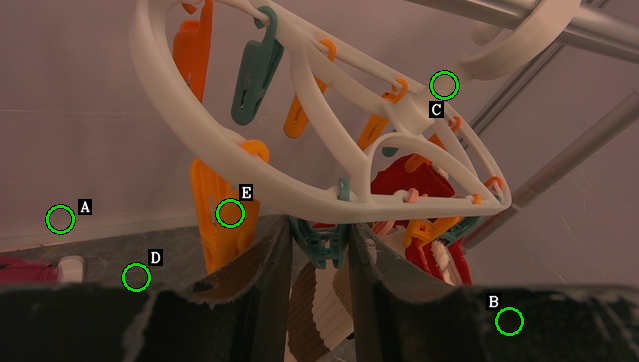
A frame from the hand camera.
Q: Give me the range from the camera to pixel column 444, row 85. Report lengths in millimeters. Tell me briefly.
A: I'd say 180 mm.
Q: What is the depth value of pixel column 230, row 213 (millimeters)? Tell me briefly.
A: 126 mm.
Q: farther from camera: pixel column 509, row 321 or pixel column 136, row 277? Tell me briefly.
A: Pixel column 136, row 277.
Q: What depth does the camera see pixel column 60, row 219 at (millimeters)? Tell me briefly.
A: Estimated at 502 mm.
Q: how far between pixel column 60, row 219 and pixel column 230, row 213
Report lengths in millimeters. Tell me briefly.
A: Straight line: 533 mm.
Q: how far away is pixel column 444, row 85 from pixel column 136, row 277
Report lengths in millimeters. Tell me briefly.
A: I get 535 mm.
